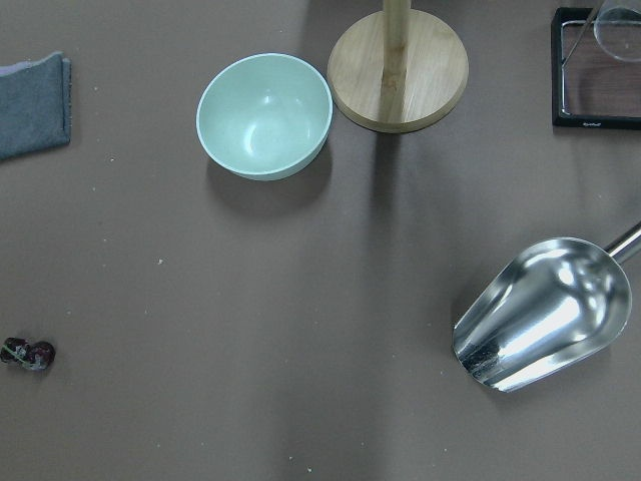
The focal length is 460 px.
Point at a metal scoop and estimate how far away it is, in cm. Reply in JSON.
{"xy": [559, 303], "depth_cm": 39.8}
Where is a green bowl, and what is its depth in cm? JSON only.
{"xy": [263, 115], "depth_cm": 49.9}
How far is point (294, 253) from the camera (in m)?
0.464
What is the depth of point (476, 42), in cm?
50.8
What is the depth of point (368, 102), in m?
0.490
